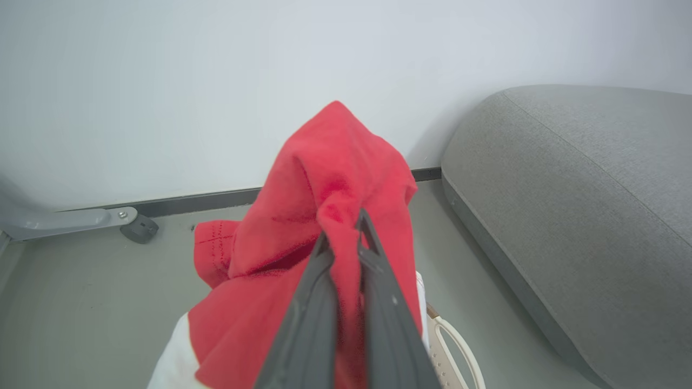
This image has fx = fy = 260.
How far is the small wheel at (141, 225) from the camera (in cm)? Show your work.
True size ≈ 5.7 cm
Edge pixels: (130, 239), (148, 217)
Apparent size = sqrt((148 - 130)^2 + (239 - 217)^2) = 28 px
Depth = focal length * true size / apparent size = 260 * 5.7 / 28 = 52.9 cm
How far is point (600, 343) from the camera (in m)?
0.384
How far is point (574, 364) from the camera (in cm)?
44.4
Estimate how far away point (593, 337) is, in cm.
39.3
